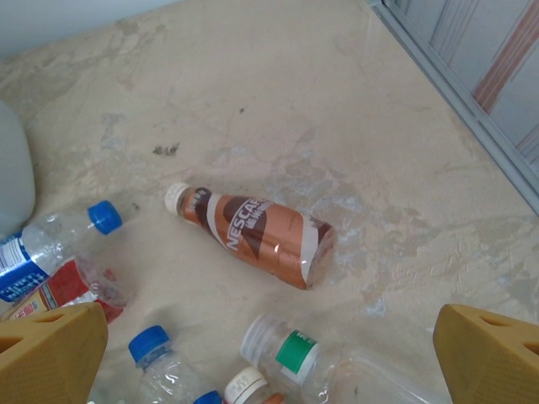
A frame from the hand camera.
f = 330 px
[request] Please estimate the real-world length of the green label, taking its longest visible dimension.
[reply] 0.027 metres
[request] Distance from the blue-capped bottle at (36, 252) to the blue cap at (104, 215)?
[reply] 0.061 metres
[request] Do you know how wide the green label is?
[reply] 0.018 metres
[request] What width must the gripper clear to close on the blue cap at (104, 215)?
[reply] 0.023 metres
[request] What distance separates the blue cap at (104, 215) from the camera?
[reply] 0.308 metres
[request] How far away from the viewer does the green label sit?
[reply] 0.240 metres
